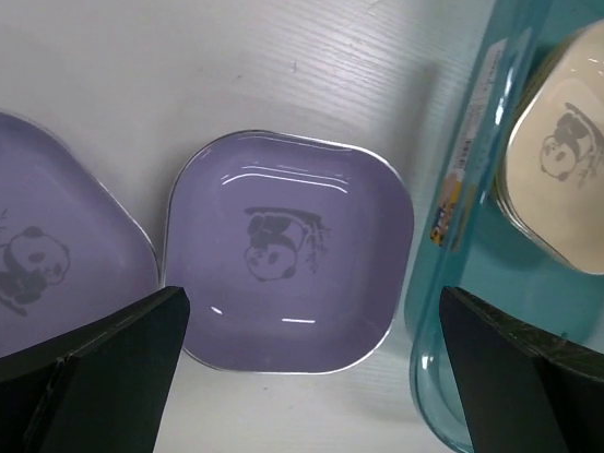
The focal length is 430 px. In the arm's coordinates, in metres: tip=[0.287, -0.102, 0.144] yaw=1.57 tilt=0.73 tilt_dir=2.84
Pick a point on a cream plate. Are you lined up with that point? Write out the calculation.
Cream plate: pixel (593, 145)
Spot straight below the gripper: (267, 235)
Offset right in the image ≈ 0.235 m
Offset up in the image ≈ 0.056 m
Image right, in the arm's axes = (cos(yaw), sin(yaw)) = (cos(1.57), sin(1.57)) = (0.001, 1.000)
Image up, in the arm's axes = (-sin(yaw), cos(yaw)) = (-1.000, 0.001)
Move = offset right × image right + offset up × image up = 0.235 × (0.001, 1.000) + 0.056 × (-1.000, 0.001) = (-0.056, 0.235) m
New position = tip + move = (0.287, -0.102) + (-0.056, 0.235) = (0.231, 0.133) m
Distance to move = √((-0.056)² + 0.235²) = 0.242 m
Lined up (within 0.02 m)? 0.242 ≥ 0.02, so no
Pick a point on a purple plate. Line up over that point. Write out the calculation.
Purple plate: pixel (287, 265)
Spot straight below the gripper: (267, 235)
Offset right in the image ≈ 0.013 m
Offset up in the image ≈ -0.021 m
Image right, in the arm's axes = (cos(yaw), sin(yaw)) = (cos(1.57), sin(1.57)) = (0.001, 1.000)
Image up, in the arm's axes = (-sin(yaw), cos(yaw)) = (-1.000, 0.001)
Move = offset right × image right + offset up × image up = 0.013 × (0.001, 1.000) + (-0.021) × (-1.000, 0.001) = (0.021, 0.013) m
New position = tip + move = (0.287, -0.102) + (0.021, 0.013) = (0.308, -0.089) m
Distance to move = √(0.021² + 0.013²) = 0.025 m
Lined up to begin with (within 0.02 m)? 0.025 ≥ 0.02, so no
